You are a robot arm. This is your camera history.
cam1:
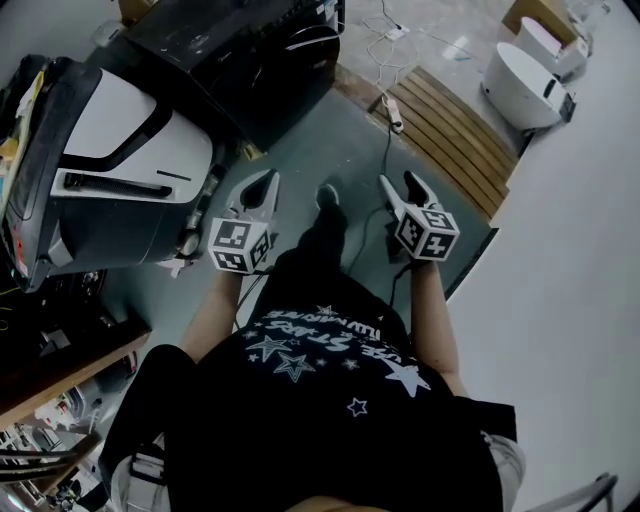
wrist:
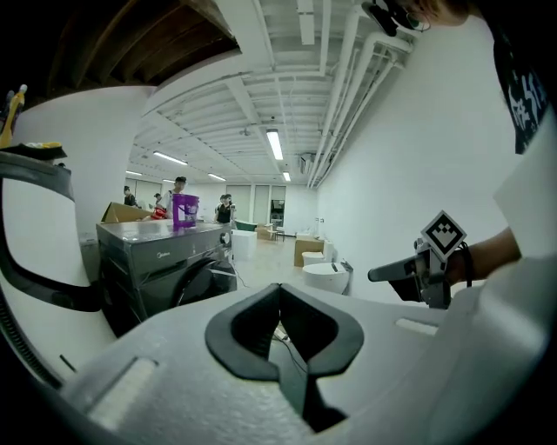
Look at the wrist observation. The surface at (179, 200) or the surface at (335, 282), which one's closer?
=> Between the surface at (335, 282) and the surface at (179, 200), the one that comes first in depth is the surface at (179, 200).
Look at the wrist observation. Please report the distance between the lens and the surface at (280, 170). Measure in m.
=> The surface at (280, 170) has a depth from the camera of 4.2 m.
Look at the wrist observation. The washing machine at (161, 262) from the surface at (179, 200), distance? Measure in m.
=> The distance of the washing machine at (161, 262) from the surface at (179, 200) is about 0.4 m.
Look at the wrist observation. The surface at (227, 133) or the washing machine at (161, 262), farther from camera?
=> Ranking the surface at (227, 133) and the washing machine at (161, 262) by depth, the farther comes out as the surface at (227, 133).
